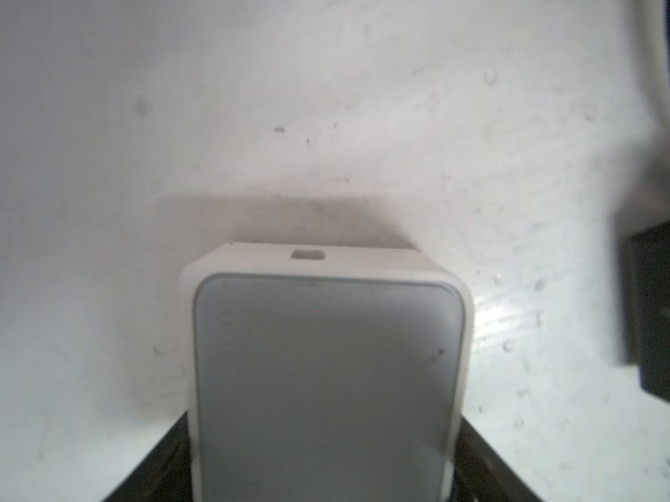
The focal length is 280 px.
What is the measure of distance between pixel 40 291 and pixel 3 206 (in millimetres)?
28

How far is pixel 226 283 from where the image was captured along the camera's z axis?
0.208 feet

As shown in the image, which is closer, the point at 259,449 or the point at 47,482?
the point at 259,449

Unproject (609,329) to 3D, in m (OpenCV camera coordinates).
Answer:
(0.089, 0.024, 0.098)

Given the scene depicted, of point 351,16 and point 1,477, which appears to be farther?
point 1,477

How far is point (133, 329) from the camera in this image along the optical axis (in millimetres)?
94

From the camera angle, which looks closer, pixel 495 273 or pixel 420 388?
pixel 420 388

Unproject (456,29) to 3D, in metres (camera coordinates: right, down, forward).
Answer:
(0.033, -0.057, 0.078)

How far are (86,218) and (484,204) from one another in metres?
0.125

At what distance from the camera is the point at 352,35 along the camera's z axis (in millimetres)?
78

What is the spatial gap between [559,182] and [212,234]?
0.107m

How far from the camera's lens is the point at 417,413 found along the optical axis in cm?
7.2

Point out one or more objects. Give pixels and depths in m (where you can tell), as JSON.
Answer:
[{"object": "white switch", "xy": [327, 369]}, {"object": "counter", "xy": [92, 174], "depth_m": 0.084}]

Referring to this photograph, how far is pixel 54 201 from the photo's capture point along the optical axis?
0.278 ft

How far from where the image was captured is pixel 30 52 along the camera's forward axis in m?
0.076

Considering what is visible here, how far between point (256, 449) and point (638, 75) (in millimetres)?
139

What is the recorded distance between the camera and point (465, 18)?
0.255 ft

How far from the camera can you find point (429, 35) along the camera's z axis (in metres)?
0.078
